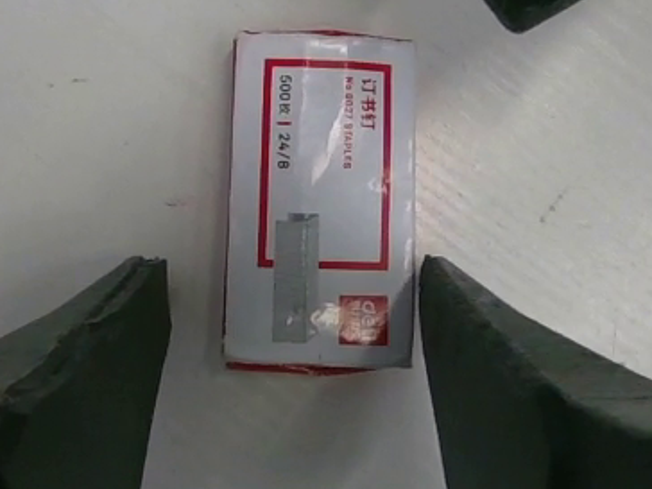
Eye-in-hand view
Measured from the camera, the box at x=321, y=203 is 14.4 cm away.
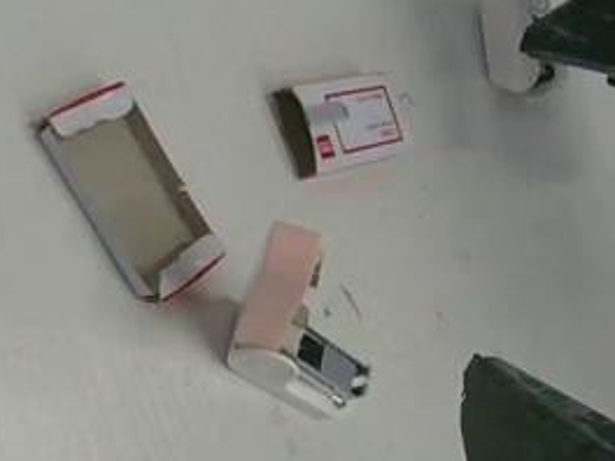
Measured from the camera, the staples at x=343, y=126 is 39.8 cm away.
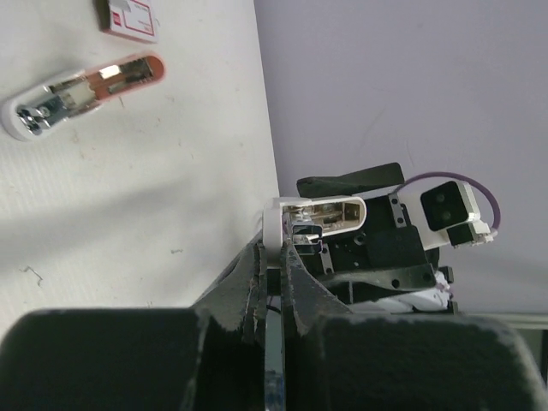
Measured from the camera, point x=224, y=206 is 50.3 cm away.
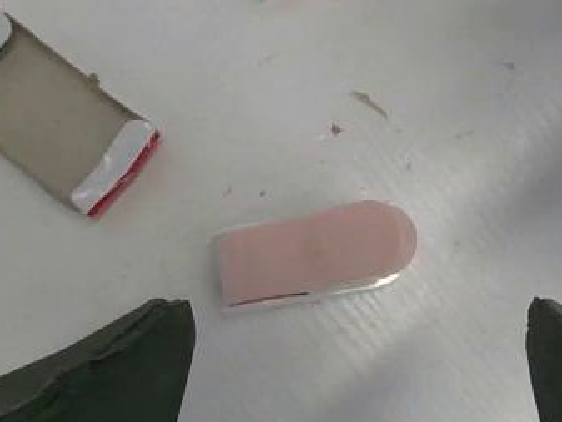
Measured from the camera, the open cardboard tray at x=37, y=110 is 24.0 cm away.
